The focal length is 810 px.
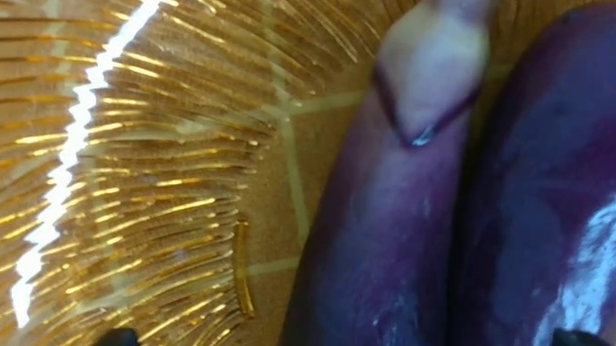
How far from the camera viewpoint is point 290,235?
20.0cm

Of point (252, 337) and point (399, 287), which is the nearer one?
point (399, 287)

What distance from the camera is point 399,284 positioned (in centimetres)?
17.0

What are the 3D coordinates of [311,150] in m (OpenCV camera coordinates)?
(0.001, -0.005, 0.195)

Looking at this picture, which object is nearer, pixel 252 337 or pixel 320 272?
pixel 320 272

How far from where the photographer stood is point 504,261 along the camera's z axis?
0.555ft

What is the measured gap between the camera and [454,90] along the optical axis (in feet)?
0.553

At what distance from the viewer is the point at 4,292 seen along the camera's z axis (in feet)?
0.586

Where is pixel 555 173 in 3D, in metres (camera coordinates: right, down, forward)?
(0.050, 0.000, 0.164)

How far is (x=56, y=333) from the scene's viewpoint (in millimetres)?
190

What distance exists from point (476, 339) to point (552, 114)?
0.165 feet

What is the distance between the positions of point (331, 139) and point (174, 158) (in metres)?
0.037

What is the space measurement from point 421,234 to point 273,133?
0.147 feet

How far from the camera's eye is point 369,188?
171 millimetres

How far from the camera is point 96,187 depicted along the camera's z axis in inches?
7.30

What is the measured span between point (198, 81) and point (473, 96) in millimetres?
61
